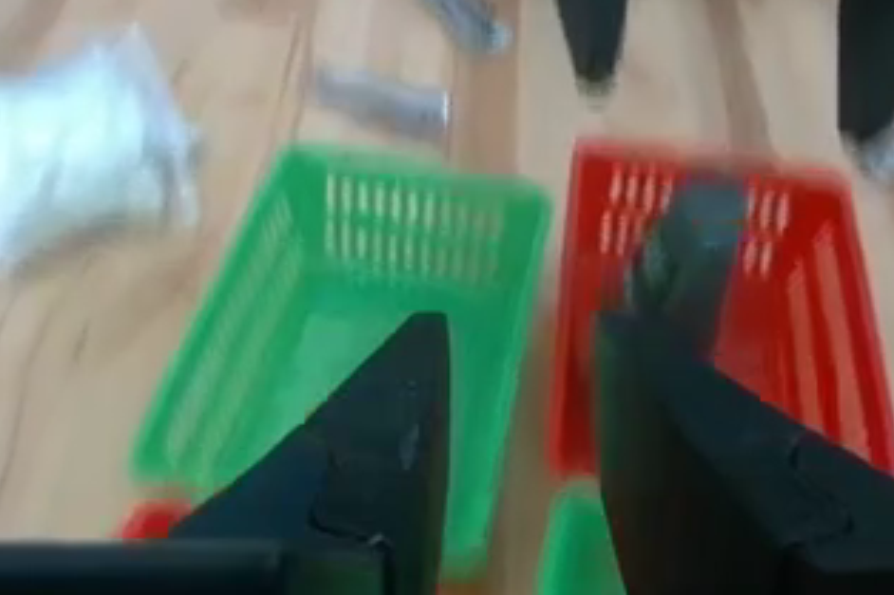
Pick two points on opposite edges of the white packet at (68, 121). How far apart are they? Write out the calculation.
True size ≈ 8.0 cm
Endpoints: (52, 63), (97, 225)
Apparent size = sqrt((97 - 52)^2 + (225 - 63)^2) = 168 px
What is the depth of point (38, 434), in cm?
35.0
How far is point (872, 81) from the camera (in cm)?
18.1
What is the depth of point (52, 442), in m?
0.35
